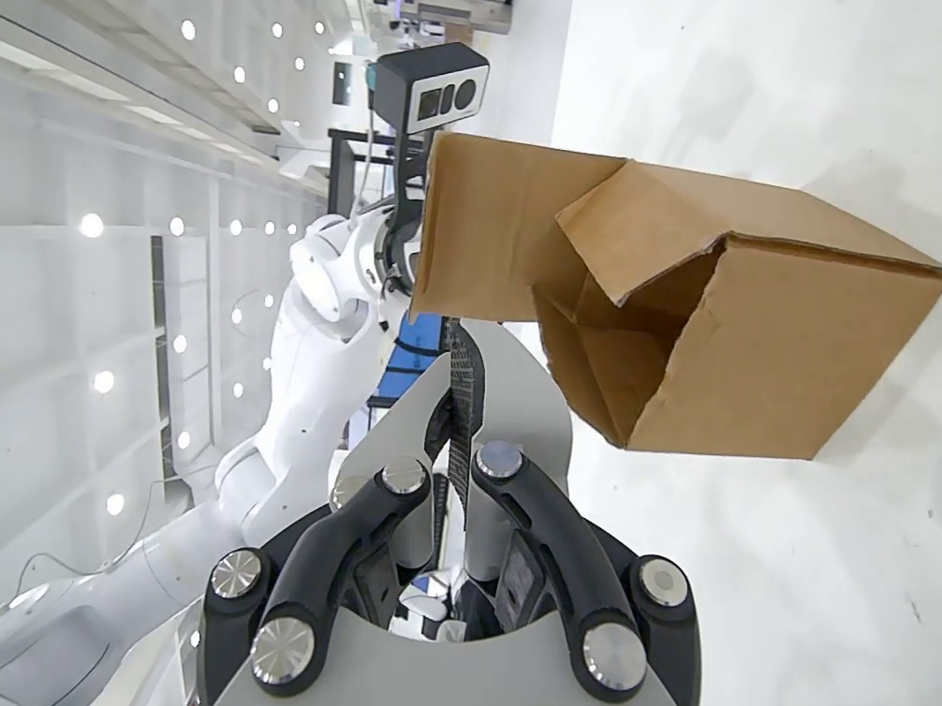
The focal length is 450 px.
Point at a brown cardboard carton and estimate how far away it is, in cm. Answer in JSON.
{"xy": [703, 314], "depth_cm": 12.7}
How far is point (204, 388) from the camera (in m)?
5.247
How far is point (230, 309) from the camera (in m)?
5.495
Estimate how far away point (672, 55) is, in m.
0.284
